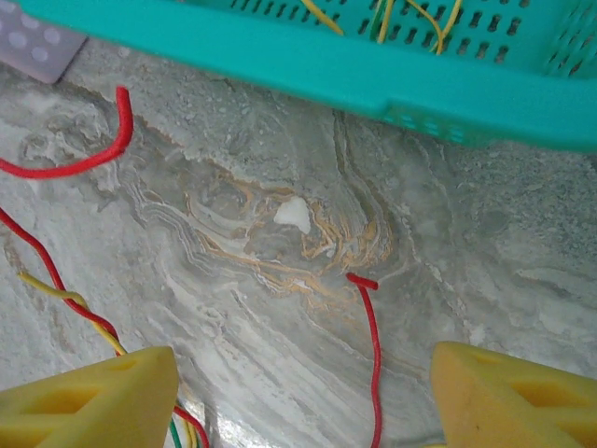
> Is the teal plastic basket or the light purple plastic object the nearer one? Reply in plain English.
That's the teal plastic basket.
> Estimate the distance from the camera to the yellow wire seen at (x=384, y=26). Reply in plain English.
About 18.9 centimetres.
